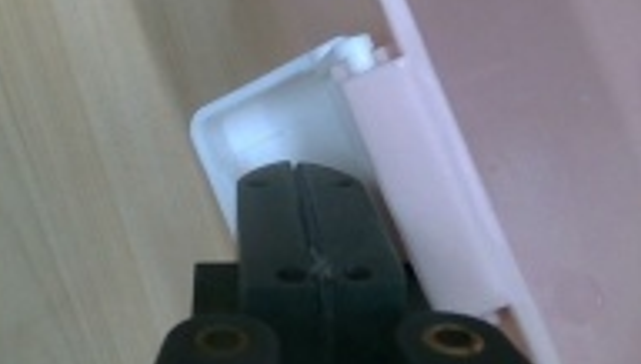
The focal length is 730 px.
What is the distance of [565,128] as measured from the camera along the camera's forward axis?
0.22 meters

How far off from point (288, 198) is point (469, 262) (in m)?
0.03

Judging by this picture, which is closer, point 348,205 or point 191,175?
point 348,205

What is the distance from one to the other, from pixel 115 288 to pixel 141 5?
0.09m

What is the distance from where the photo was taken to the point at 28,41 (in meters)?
0.21

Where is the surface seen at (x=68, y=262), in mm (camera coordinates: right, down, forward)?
(-74, 24, 207)

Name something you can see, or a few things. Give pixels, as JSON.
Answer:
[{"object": "white latch", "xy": [285, 108]}]

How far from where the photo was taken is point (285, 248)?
8.7 centimetres

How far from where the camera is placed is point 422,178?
0.286 feet

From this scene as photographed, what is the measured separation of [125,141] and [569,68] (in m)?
0.13

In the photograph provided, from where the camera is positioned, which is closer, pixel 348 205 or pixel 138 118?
pixel 348 205

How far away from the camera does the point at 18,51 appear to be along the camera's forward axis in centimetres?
20.8

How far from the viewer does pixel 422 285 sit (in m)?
0.09

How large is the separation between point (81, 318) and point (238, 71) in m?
0.09

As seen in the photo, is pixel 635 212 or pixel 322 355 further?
pixel 635 212

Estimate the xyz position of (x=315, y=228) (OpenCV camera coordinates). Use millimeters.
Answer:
(-1, 6, 91)

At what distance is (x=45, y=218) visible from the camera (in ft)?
0.68

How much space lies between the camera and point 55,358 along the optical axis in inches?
8.08
